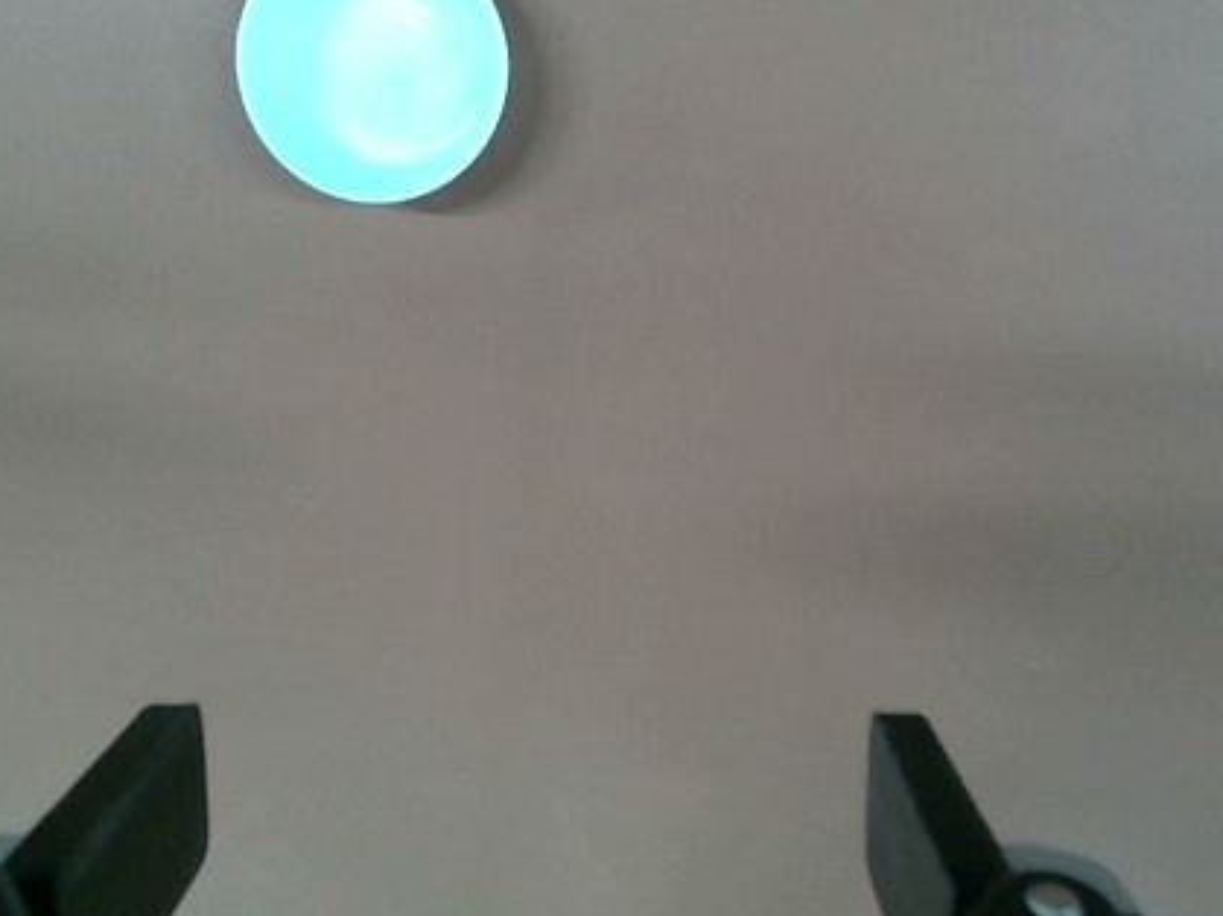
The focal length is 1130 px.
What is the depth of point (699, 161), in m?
0.533
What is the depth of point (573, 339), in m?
0.555
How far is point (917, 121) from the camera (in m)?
0.522
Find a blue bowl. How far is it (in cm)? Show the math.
Location: (375, 68)
Endpoints: (234, 62), (509, 62)
Apparent size = 509 − 234 = 275 px
Actual size ≈ 12.2 cm
Distance = focal length × actual size ÷ apparent size = 1130 × 12.2 ÷ 275 = 50.1 cm
